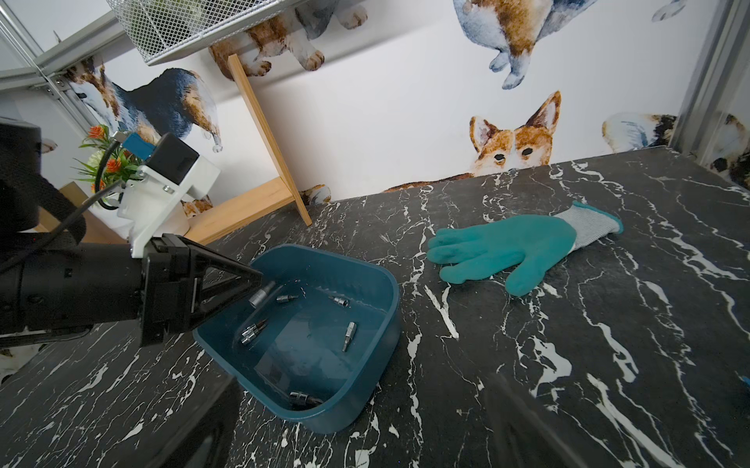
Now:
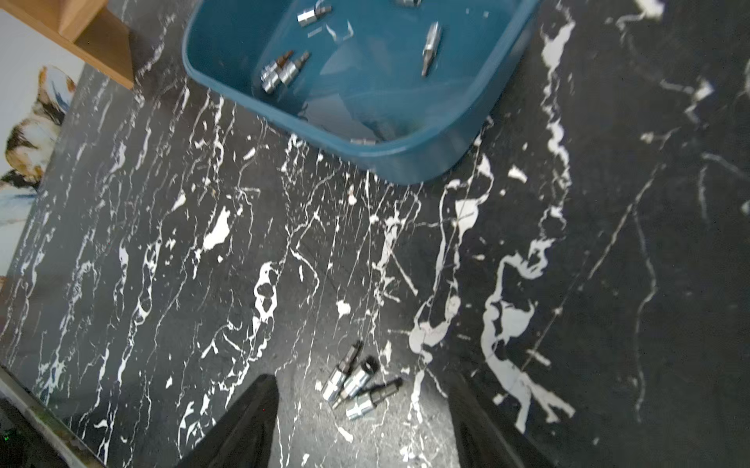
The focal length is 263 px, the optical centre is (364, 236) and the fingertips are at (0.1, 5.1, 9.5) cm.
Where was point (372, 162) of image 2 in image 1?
[298, 420]
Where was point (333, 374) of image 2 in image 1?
out of view
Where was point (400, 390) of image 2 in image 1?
out of view
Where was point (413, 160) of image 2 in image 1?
[326, 417]
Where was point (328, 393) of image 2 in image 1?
out of view
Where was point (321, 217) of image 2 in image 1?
[256, 458]
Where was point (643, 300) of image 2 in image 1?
out of view
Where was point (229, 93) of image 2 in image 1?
[208, 350]
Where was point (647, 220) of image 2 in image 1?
out of view
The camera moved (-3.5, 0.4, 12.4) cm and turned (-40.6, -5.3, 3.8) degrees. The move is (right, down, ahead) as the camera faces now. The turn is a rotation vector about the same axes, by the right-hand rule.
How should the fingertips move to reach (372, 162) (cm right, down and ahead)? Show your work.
Match in image 1: (298, 420)
Lens distortion: small, but non-square pixels can throw off triangulation
Depth ≈ 13.0 cm
Right of the camera ≈ 0.4 cm
Down from the camera ≈ -3.5 cm
From the fingertips = (right, down, depth) - fingertips = (0.4, -3.5, 13.0) - (0.1, 5.1, 9.5) = (0.3, -8.6, 3.5) cm
Between the fingers? no
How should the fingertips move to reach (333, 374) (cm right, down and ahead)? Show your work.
Match in image 1: out of view, so can't triangulate
Depth ≈ 16.5 cm
Right of the camera ≈ -1.9 cm
Down from the camera ≈ 8.1 cm
From the fingertips = (right, down, depth) - fingertips = (-1.9, 8.1, 16.5) - (0.1, 5.1, 9.5) = (-2.0, 3.0, 7.0) cm
Between the fingers? no
